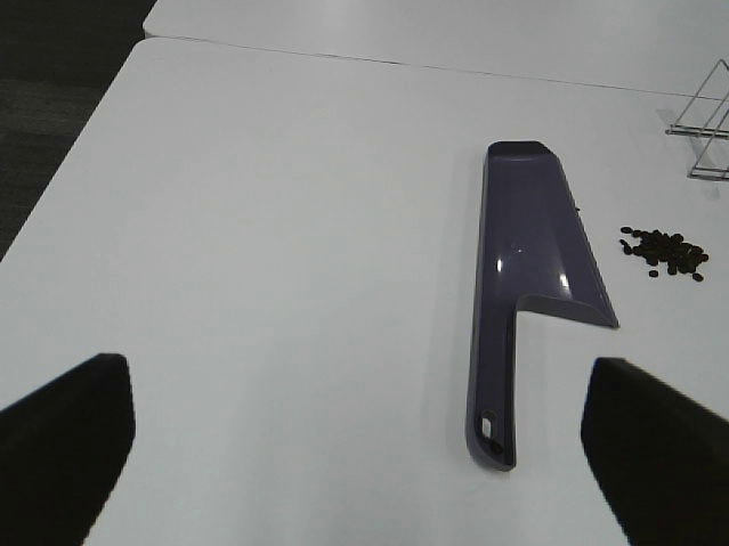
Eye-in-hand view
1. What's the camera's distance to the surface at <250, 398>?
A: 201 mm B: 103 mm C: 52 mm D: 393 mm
D: 393 mm
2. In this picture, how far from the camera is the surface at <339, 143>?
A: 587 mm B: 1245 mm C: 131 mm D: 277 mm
A: 587 mm
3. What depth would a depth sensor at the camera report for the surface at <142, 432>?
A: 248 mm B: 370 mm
B: 370 mm
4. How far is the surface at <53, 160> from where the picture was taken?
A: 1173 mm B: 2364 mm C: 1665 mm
C: 1665 mm
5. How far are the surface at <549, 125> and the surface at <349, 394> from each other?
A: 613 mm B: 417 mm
B: 417 mm
